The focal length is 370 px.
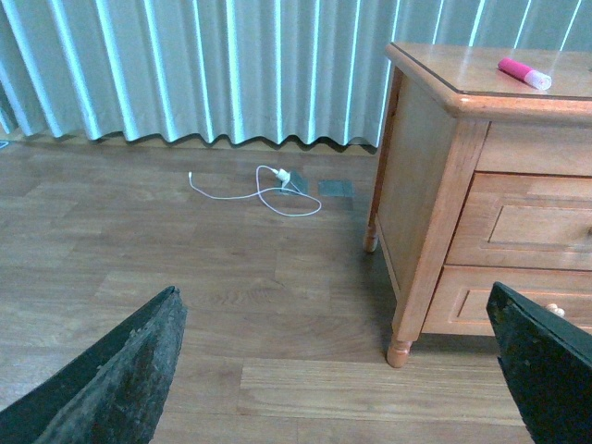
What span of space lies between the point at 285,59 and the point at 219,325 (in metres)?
1.052

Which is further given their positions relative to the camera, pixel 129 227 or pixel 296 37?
pixel 296 37

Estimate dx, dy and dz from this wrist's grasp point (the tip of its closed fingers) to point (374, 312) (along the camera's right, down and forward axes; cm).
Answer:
(16.7, 17.1, 72.6)

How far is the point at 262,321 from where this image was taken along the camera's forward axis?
2.602 feet

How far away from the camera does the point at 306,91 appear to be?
1460 mm

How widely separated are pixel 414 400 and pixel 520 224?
1.168 feet

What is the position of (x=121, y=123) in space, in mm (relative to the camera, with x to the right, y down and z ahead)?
(-717, -431, 1517)

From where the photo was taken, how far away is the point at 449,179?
0.459m

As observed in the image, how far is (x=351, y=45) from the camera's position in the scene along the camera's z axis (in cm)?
135.7

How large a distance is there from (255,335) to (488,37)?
125.3cm

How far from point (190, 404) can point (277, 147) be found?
1.216m

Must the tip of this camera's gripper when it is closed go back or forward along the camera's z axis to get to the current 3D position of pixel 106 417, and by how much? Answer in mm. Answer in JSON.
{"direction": "back", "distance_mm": 36}

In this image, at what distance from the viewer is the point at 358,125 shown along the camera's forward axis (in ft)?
5.136

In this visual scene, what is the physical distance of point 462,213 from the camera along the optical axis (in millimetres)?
487

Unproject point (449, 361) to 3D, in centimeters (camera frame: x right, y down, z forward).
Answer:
(30.1, 26.2, 71.9)

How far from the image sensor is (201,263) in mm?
947

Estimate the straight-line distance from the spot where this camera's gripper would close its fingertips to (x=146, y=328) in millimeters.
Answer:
48

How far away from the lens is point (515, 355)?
0.087 meters

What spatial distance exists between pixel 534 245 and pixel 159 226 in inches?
36.47

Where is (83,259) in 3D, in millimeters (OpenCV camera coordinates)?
(-543, 82, 941)

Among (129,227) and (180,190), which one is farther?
(180,190)

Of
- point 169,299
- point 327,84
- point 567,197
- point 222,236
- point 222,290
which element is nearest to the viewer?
point 169,299

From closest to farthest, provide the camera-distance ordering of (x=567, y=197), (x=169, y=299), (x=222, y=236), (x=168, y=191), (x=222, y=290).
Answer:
(x=169, y=299) < (x=567, y=197) < (x=222, y=290) < (x=222, y=236) < (x=168, y=191)

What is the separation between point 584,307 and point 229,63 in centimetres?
128.9

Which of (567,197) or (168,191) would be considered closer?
(567,197)

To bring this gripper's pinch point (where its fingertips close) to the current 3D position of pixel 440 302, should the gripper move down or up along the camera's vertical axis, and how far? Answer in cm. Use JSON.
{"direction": "down", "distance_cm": 10.1}

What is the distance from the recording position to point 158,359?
0.084m
